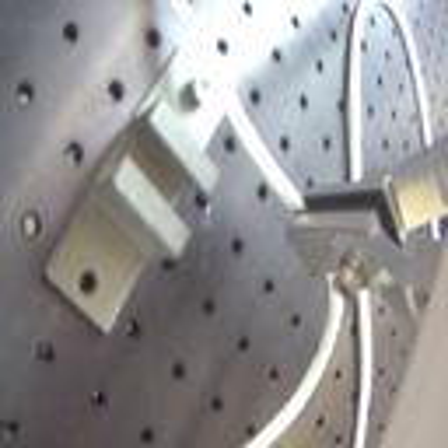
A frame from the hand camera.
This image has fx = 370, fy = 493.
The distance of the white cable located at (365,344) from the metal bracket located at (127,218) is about 17.3 cm.
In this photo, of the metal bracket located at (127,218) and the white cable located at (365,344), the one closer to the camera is the metal bracket.
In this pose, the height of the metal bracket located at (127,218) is 2.9 cm.
